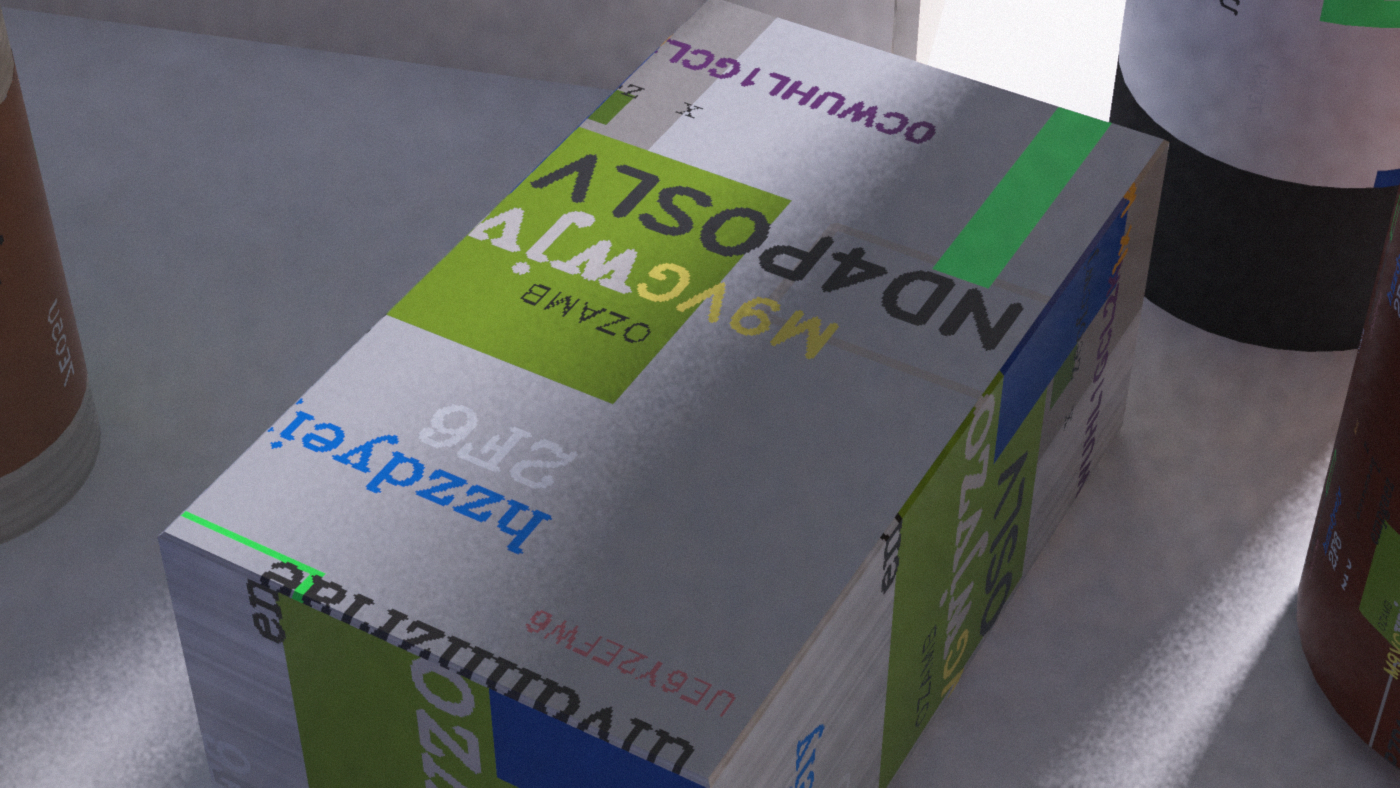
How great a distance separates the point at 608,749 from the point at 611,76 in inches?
9.65

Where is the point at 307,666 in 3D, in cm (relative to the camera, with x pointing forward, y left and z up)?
(33.1, 5.5, -3.8)

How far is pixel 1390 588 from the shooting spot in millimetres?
361

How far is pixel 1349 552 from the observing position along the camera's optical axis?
370mm

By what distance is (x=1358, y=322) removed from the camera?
0.455m

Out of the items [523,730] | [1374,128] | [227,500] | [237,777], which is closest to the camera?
[523,730]

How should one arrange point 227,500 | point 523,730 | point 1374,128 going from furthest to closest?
point 1374,128, point 227,500, point 523,730

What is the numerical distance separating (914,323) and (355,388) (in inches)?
3.36

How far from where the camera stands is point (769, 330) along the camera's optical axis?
1.188 ft

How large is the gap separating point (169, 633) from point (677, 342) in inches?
4.34

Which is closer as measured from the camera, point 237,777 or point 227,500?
point 227,500

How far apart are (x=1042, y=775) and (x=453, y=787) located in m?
0.104

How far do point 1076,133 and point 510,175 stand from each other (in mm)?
145

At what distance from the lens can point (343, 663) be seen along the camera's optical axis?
1.069 feet

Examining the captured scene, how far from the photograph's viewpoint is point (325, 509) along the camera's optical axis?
1.095 feet

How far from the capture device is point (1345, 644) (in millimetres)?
378

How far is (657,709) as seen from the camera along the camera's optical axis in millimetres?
307

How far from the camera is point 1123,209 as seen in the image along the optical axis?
1.267 ft

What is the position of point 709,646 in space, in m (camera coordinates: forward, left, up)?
(0.315, -0.001, -0.034)

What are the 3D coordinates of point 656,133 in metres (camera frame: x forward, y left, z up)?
(0.399, 0.007, 0.044)

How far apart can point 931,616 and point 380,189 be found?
0.183m

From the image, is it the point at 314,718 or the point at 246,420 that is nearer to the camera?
the point at 314,718
